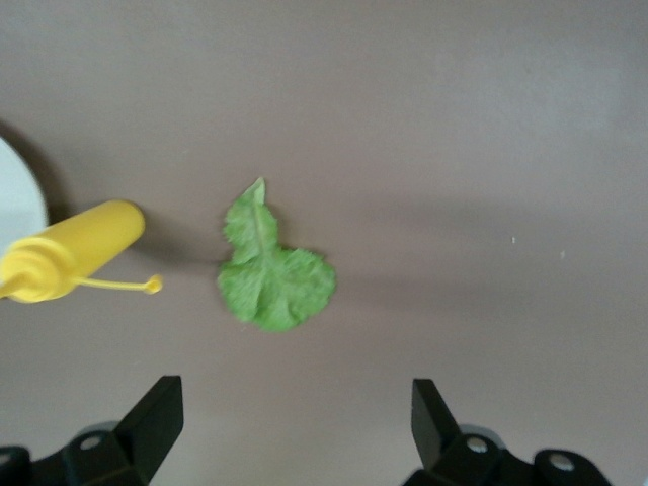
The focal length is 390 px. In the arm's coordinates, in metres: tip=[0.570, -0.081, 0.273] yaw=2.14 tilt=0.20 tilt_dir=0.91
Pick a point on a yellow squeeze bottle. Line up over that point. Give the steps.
Yellow squeeze bottle: at (46, 263)
Where the gripper would land: (296, 225)
Error right in the picture ≈ -0.168 m
Error up in the picture ≈ 0.017 m, ignoring height (the point only appears below the landing spot because of the viewpoint)
Picture right, in the arm's axes = (cos(yaw), sin(yaw)) = (cos(2.14), sin(2.14)) = (-0.539, 0.842)
Picture up, in the arm's axes = (-sin(yaw), cos(yaw)) = (-0.842, -0.539)
Move = error right * picture right + error up * picture up = -0.168 * (-0.539, 0.842) + 0.017 * (-0.842, -0.539) = (0.076, -0.151) m
Target = tip + move = (0.570, -0.081) + (0.076, -0.151) = (0.646, -0.232) m
Length of the move = sqrt(0.076^2 + (-0.151)^2) = 0.169 m
Lined up already (within 0.02 m)? 0.169 >= 0.02, so no
